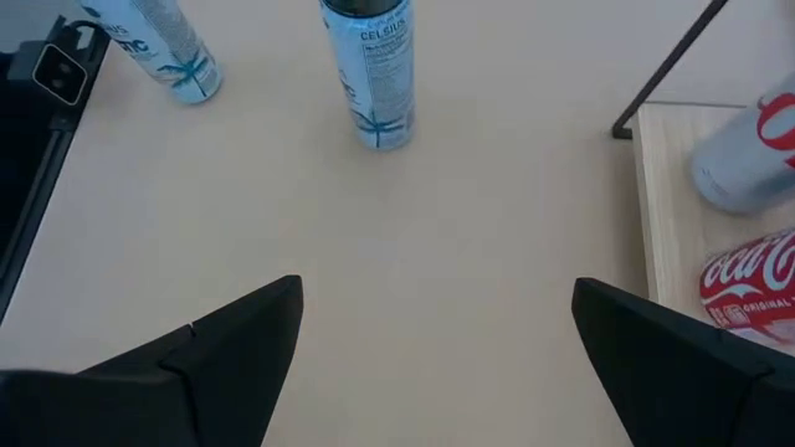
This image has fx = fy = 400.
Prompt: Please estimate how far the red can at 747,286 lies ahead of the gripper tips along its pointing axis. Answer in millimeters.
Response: That'd be 120 mm.

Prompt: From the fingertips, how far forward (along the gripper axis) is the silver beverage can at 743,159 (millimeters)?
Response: Something like 167 mm.

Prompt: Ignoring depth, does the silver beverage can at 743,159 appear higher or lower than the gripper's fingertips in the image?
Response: In the image, the silver beverage can at 743,159 appears higher than the gripper's fingertips.

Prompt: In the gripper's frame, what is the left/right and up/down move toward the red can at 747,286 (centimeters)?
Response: The gripper should go 19.9 cm to the right and 6.5 cm down.

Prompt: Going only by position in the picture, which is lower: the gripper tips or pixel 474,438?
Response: Pixel 474,438 is lower in the picture.

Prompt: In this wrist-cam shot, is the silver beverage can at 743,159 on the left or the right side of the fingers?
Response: right

